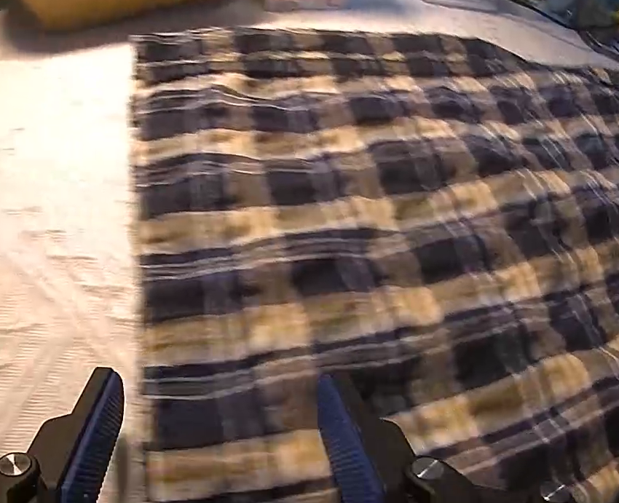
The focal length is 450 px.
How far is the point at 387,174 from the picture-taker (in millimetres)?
184

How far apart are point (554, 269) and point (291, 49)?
6.72 inches

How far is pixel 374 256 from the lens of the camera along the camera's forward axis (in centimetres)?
16.2

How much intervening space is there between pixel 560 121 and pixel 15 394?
0.983ft

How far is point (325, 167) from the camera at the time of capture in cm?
18.1

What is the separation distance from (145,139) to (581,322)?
0.658ft

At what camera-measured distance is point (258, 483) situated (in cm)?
11.2

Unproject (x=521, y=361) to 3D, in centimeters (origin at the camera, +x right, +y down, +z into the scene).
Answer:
(7.9, 3.8, 14.8)

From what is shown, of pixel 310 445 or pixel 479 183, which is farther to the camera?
pixel 479 183

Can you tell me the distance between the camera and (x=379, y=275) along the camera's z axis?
0.158 meters

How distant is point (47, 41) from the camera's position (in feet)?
0.736

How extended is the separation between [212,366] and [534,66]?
0.924 feet

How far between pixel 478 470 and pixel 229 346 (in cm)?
8.9

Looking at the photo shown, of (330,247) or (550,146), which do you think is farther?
(550,146)

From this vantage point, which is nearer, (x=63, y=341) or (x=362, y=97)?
(x=63, y=341)

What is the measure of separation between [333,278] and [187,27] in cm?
19.7

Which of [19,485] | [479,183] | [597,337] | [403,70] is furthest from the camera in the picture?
[403,70]

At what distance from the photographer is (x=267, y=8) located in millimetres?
280

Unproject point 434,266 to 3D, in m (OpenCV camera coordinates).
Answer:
(0.047, 0.005, 0.164)

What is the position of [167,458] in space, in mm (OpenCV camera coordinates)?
(-38, 58, 111)

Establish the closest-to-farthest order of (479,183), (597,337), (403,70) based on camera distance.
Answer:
1. (597,337)
2. (479,183)
3. (403,70)

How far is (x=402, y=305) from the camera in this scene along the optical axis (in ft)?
0.502

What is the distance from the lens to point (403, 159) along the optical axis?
0.625 ft
